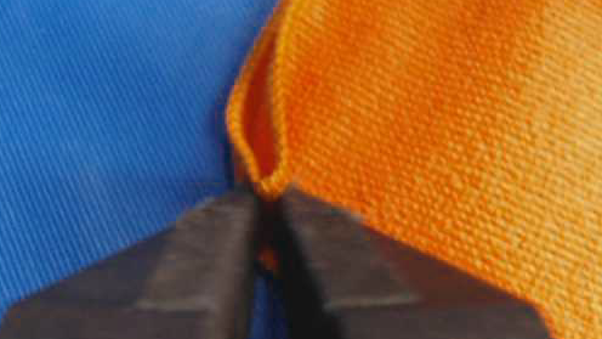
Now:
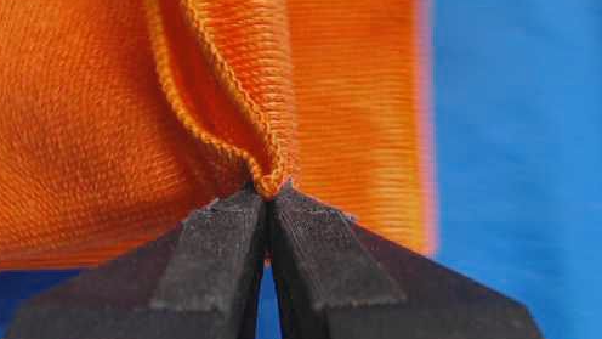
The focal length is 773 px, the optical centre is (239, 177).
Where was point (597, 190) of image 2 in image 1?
out of view
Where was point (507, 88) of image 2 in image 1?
out of view
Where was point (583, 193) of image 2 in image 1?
out of view
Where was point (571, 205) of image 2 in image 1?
out of view
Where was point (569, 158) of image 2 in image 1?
out of view
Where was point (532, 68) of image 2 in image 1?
out of view
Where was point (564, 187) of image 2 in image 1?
out of view
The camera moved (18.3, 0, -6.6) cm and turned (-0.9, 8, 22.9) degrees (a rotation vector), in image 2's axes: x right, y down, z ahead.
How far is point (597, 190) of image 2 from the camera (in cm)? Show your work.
In image 1: out of view, so can't triangulate
Depth ≈ 20.8 cm
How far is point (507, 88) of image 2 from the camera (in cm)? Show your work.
In image 1: out of view, so can't triangulate
Depth ≈ 21.7 cm
